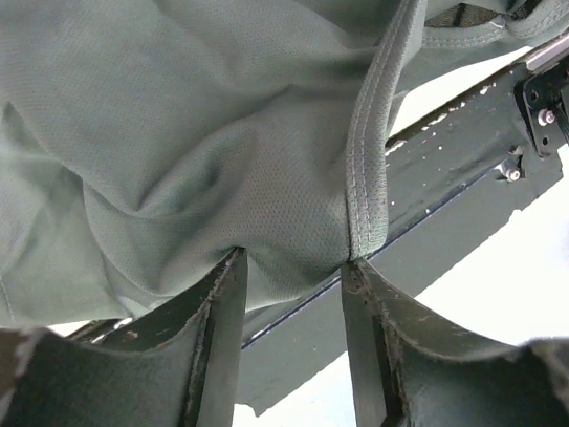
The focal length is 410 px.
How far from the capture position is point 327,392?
303 millimetres

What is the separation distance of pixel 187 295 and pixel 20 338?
0.068 meters

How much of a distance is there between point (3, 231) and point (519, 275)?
0.386 m

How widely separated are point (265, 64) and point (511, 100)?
0.805ft

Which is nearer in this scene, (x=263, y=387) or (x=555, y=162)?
(x=263, y=387)

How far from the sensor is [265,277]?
0.488ft

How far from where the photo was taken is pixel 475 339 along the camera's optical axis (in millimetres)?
72

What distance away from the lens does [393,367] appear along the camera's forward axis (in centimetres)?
7.2

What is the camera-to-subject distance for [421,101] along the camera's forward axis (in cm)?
29.5

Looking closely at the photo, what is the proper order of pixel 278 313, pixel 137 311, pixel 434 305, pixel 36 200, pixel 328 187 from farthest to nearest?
pixel 434 305 → pixel 278 313 → pixel 137 311 → pixel 36 200 → pixel 328 187

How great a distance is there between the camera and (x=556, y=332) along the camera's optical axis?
0.401m

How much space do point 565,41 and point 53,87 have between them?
1.267ft

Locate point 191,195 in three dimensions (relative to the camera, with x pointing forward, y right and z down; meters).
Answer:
(0.171, -0.039, -0.007)

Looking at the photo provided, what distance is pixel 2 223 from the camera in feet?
0.618

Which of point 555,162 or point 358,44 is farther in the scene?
point 555,162

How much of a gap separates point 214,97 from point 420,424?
6.16 inches

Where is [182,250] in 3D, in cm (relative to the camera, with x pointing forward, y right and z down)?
(16.8, -4.1, 1.5)

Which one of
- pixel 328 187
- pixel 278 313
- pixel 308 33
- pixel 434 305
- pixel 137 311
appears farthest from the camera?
pixel 434 305

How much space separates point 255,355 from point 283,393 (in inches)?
1.57

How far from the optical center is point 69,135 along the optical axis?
0.521 ft

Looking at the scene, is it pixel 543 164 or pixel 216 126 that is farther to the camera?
pixel 543 164

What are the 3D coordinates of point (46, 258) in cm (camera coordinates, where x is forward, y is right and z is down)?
(20.4, -11.8, 2.2)

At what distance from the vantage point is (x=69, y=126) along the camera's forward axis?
0.159 metres
